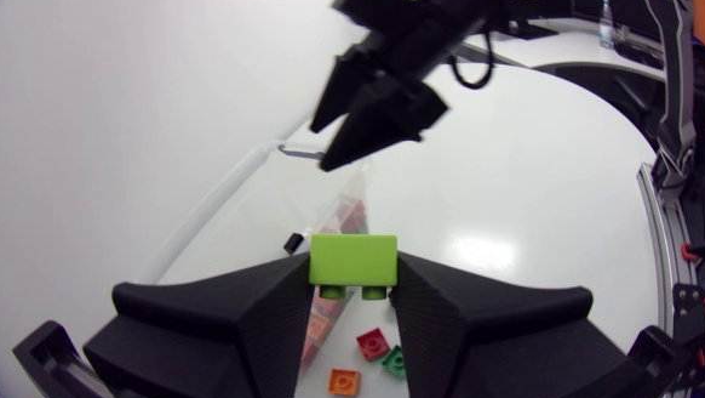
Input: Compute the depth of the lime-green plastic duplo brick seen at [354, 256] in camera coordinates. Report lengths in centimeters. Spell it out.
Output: ten centimetres
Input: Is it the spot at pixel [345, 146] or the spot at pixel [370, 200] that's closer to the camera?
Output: the spot at pixel [345, 146]
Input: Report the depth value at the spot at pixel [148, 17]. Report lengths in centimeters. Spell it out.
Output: thirty-four centimetres
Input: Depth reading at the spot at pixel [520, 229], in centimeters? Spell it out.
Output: thirty-six centimetres
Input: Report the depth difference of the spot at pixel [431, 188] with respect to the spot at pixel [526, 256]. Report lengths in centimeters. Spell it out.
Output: fourteen centimetres
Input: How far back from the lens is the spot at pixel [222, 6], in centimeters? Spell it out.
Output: forty-seven centimetres
